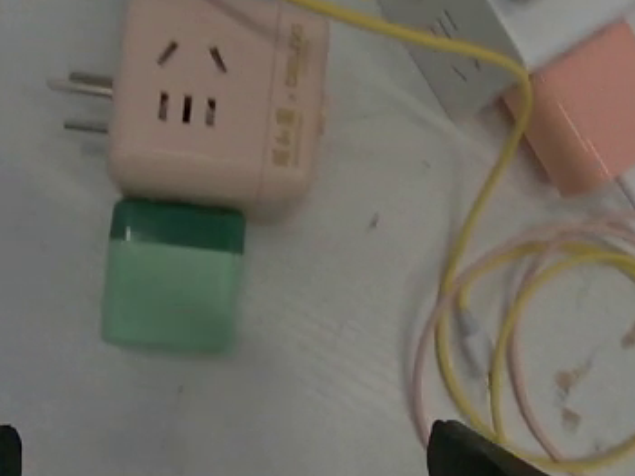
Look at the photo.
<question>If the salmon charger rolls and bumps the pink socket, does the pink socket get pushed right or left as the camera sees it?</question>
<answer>left</answer>
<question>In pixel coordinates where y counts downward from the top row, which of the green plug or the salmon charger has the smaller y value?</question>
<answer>the salmon charger</answer>
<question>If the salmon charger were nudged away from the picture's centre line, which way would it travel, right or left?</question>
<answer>right</answer>
